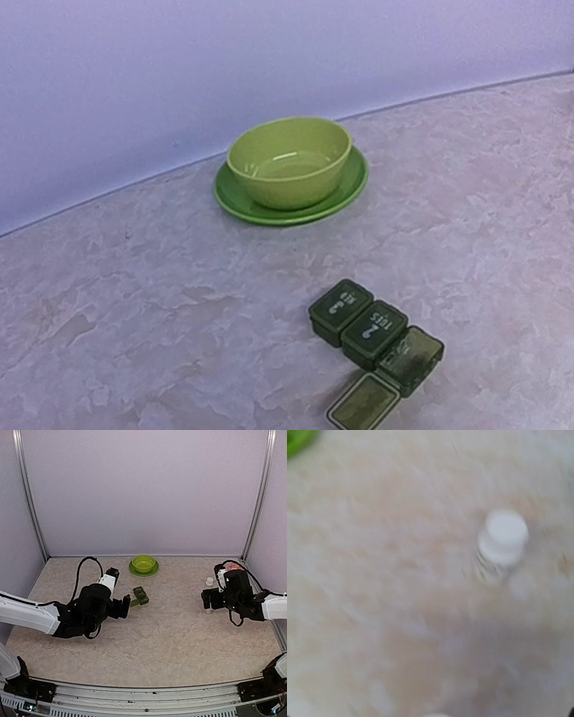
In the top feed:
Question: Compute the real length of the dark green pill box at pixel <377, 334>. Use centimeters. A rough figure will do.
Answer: Estimated 4 cm.

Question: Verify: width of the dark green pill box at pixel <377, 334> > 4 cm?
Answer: no

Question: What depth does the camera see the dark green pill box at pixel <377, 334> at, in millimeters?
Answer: I'd estimate 275 mm.

